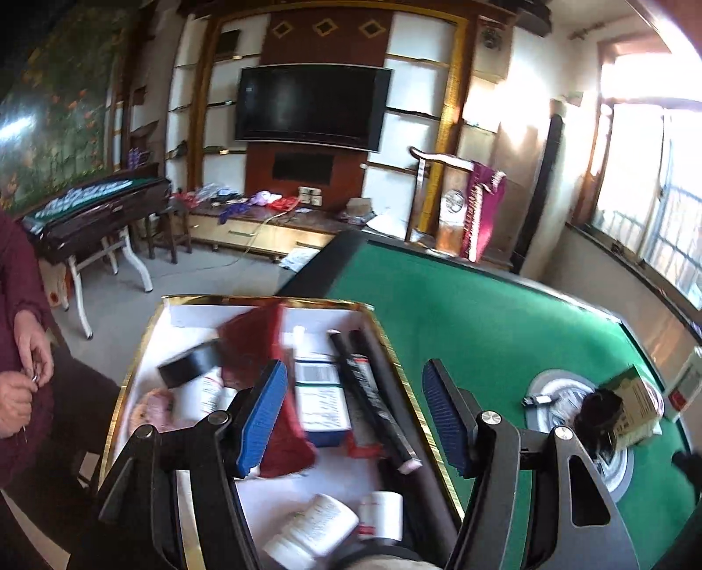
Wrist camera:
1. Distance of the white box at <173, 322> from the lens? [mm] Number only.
225
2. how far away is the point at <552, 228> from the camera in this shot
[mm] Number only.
1434
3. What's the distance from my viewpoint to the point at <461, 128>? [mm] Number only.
1540
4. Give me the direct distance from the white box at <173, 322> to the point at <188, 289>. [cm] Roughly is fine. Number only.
152
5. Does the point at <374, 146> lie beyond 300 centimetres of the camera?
No.
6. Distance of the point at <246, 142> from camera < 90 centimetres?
No.
